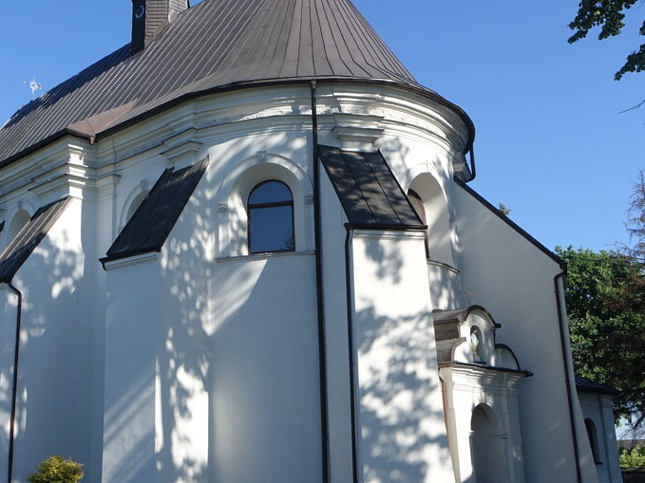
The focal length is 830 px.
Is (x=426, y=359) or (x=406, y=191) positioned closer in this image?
(x=426, y=359)

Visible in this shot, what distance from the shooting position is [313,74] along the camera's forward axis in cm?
1784

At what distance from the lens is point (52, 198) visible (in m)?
20.0

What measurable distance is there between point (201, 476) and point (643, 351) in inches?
742

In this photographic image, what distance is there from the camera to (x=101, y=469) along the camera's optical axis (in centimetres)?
1665

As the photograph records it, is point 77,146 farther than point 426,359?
Yes

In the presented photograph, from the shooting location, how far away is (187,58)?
21.3 metres

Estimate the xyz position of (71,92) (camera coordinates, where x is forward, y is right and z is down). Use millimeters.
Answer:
(26273, -8157, -4860)

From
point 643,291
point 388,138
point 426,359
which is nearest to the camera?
point 426,359

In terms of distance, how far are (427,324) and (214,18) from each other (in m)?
11.7

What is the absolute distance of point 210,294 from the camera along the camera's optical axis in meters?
17.1

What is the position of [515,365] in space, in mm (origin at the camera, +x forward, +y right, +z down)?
(18641, 4109, 2663)

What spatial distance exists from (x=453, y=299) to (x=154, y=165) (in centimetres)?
739

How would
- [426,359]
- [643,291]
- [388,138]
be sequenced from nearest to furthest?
[426,359], [388,138], [643,291]

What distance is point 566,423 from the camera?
18405mm

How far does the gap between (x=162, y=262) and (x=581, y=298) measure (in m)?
25.2

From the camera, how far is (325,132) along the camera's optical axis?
57.7 ft

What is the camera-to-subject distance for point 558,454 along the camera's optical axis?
60.5 feet

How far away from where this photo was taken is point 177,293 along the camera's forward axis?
16.3 meters

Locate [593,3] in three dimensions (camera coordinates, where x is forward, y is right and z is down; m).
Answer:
(10.93, 3.43, -3.05)

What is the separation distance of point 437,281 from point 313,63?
217 inches

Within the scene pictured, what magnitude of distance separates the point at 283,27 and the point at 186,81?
2682 millimetres

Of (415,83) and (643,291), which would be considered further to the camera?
(643,291)
